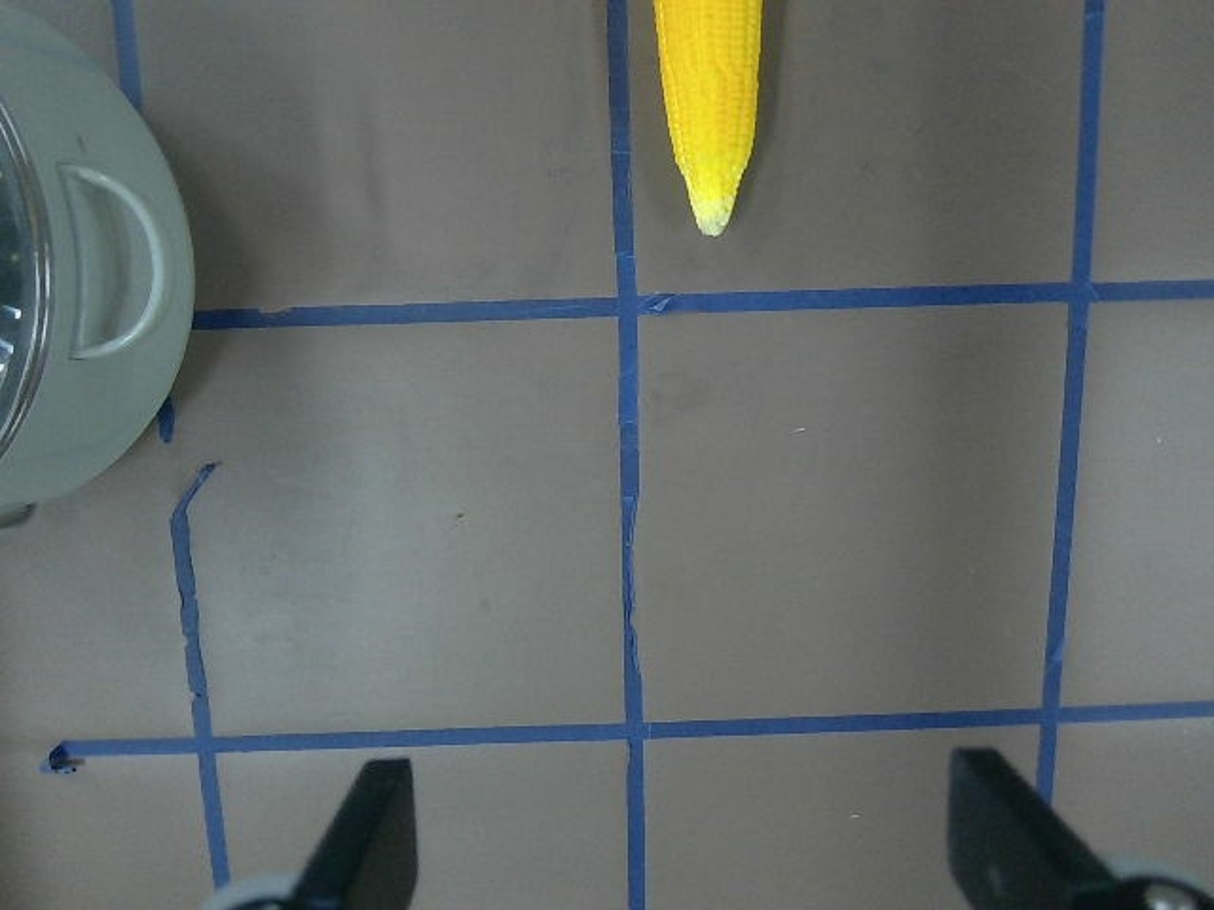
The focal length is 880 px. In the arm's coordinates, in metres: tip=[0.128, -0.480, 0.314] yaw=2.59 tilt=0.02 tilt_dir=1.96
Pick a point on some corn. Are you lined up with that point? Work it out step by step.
Corn: pixel (712, 99)
Spot straight below the gripper: (628, 497)
Error right in the image ~ 0.039 m
Error up in the image ~ 0.190 m
Image right, in the arm's axes = (cos(yaw), sin(yaw)) = (cos(2.59), sin(2.59)) = (-0.852, 0.524)
Image up, in the arm's axes = (-sin(yaw), cos(yaw)) = (-0.524, -0.852)
Move = error right * image right + error up * image up = 0.039 * (-0.852, 0.524) + 0.190 * (-0.524, -0.852) = (-0.133, -0.141) m
Goal = tip + move = (0.128, -0.480) + (-0.133, -0.141) = (-0.005, -0.621) m
Length of the move = sqrt((-0.133)**2 + (-0.141)**2) = 0.194 m
Lined up (within 0.02 m)? 0.194 >= 0.02, so no
